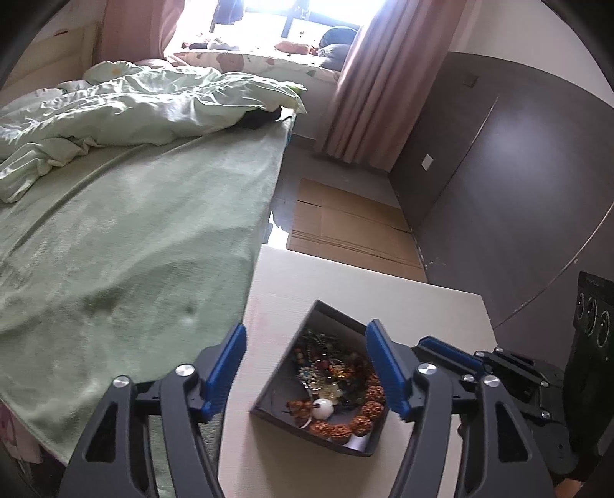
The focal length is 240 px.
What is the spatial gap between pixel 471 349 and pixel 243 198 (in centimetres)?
46.7

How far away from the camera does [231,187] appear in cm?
39.2

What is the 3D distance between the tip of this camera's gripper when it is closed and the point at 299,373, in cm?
9.1

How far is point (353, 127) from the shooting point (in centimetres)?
137.0

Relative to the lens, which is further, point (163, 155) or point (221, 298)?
point (163, 155)

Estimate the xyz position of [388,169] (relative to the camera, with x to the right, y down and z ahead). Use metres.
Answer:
(0.627, -0.706, 1.623)

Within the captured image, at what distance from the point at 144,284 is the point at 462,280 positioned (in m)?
1.041

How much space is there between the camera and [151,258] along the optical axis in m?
0.249

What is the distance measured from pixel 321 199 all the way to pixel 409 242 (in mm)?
547

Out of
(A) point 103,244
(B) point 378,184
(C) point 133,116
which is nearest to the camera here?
(A) point 103,244

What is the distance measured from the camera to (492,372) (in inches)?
4.39

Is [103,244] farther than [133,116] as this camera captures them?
No

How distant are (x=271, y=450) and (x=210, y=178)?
0.426 metres

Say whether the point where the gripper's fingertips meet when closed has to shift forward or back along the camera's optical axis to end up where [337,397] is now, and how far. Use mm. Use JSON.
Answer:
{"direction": "forward", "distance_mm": 56}

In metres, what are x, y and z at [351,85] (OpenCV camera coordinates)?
(0.282, -1.104, 1.150)

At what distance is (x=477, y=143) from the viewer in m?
0.786

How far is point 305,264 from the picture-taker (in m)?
0.324

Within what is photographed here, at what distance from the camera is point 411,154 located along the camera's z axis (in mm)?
1379

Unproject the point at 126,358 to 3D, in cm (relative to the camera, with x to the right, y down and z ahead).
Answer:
(-18.3, 9.8, 17.2)

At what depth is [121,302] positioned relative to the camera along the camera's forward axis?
206mm

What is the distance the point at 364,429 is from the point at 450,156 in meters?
1.302

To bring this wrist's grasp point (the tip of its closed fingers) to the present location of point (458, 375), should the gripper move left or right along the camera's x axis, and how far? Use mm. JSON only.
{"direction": "right", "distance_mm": 95}

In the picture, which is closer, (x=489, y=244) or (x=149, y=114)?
(x=149, y=114)

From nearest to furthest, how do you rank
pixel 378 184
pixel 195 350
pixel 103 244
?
pixel 195 350 < pixel 103 244 < pixel 378 184

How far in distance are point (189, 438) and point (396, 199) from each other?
1693 mm

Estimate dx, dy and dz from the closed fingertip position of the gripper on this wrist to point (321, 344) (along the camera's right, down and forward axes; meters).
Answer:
(0.015, 0.045, 0.087)

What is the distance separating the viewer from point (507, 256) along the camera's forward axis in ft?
2.011
